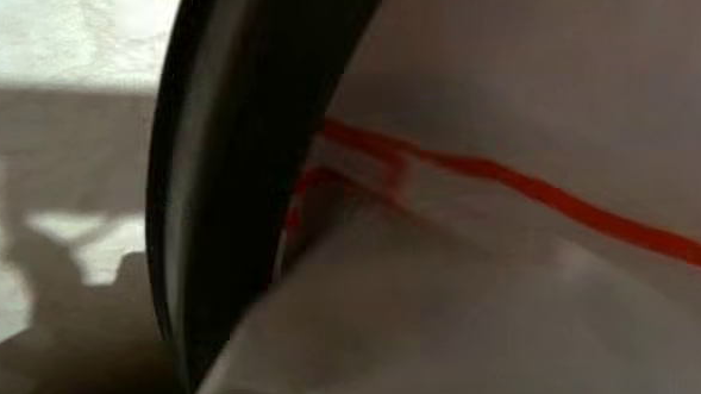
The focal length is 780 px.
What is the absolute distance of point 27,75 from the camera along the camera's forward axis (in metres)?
0.368

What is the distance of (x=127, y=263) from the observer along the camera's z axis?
484 mm

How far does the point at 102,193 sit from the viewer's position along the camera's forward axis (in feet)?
1.430

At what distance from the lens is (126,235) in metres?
0.466

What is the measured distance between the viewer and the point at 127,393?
579mm

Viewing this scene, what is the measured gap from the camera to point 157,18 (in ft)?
1.201

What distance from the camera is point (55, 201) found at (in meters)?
0.430

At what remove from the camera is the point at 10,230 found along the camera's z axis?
17.20 inches

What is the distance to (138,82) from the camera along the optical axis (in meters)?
0.389
